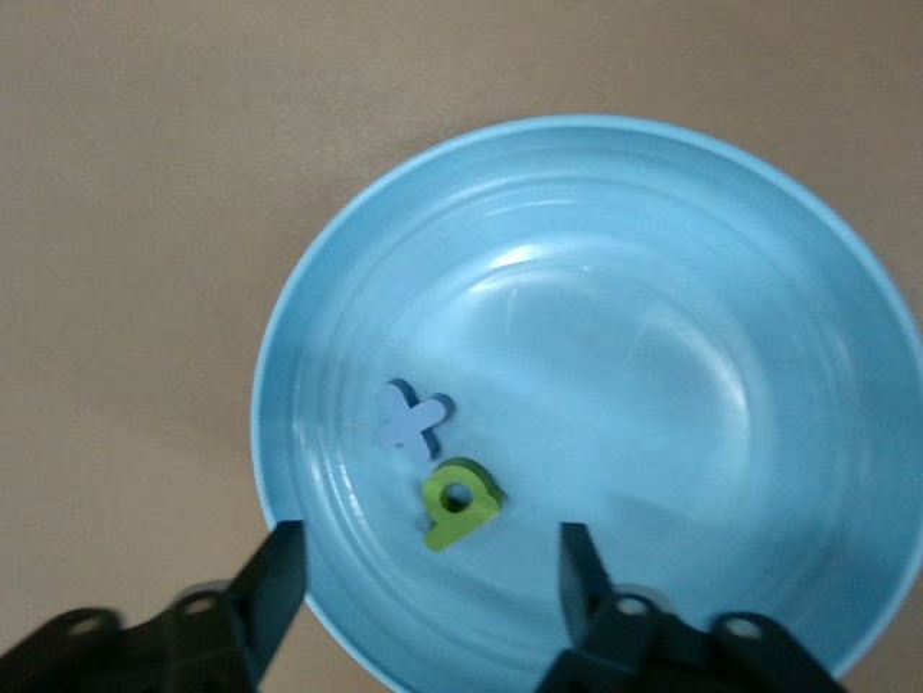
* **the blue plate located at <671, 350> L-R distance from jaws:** Right: 7.4 cm
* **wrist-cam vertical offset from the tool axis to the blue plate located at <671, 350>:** Up: 6.2 cm
